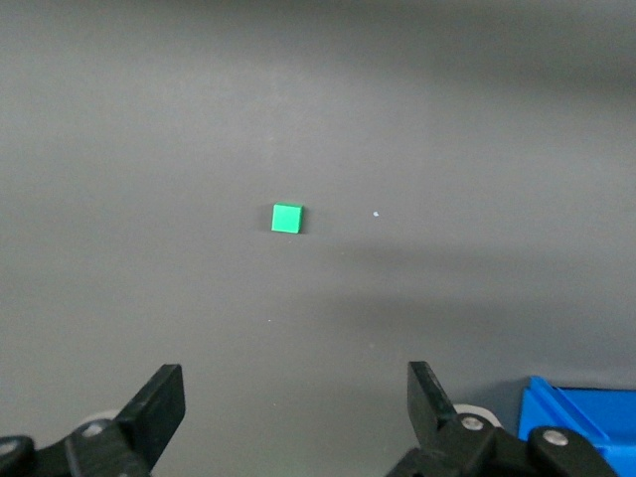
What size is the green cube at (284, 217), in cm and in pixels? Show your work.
Actual size ≈ 3.9 cm
Opposite edges: (272, 216), (301, 219)
Size in the image = √((301 − 272)² + (219 − 216)²) = 29 px
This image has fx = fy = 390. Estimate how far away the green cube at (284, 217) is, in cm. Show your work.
Distance from the camera = focal length × actual size ÷ size in the image = 390 × 3.9 ÷ 29 = 52.4 cm
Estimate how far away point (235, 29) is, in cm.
50.6
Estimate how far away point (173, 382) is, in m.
0.141
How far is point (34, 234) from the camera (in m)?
0.575
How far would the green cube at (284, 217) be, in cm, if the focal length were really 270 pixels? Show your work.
Distance from the camera = focal length × actual size ÷ size in the image = 270 × 3.9 ÷ 29 = 36.3 cm
